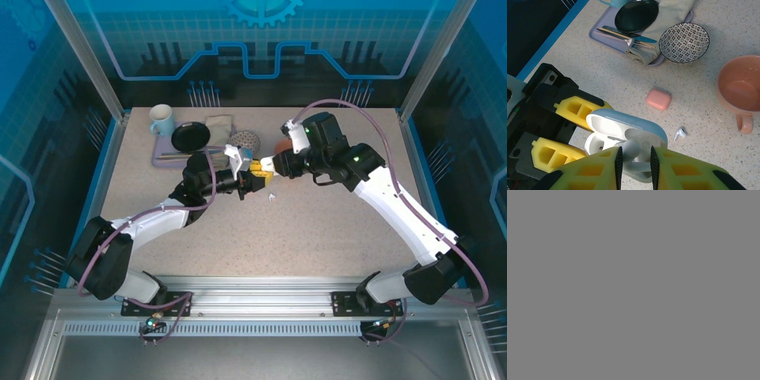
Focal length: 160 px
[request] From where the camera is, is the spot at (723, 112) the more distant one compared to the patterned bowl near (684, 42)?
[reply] no
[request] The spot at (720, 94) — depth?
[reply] Measured from the camera, the spot at (720, 94) is 29.4 cm away.
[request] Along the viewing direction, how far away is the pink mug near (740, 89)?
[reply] Measured from the camera, the pink mug near (740, 89) is 34.9 cm away.
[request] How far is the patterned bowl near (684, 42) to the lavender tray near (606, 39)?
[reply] Measured in 3D, the distance from the patterned bowl near (684, 42) to the lavender tray near (606, 39) is 26.2 cm.
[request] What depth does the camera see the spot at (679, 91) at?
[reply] Relative to the camera, the spot at (679, 91) sits at a depth of 39.7 cm.
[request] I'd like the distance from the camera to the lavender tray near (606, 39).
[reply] The lavender tray near (606, 39) sits 53.1 cm from the camera.
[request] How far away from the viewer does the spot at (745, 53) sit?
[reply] From the lens, the spot at (745, 53) is about 38.1 cm away.
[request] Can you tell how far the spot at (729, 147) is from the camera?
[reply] The depth of the spot at (729, 147) is 32.3 cm.
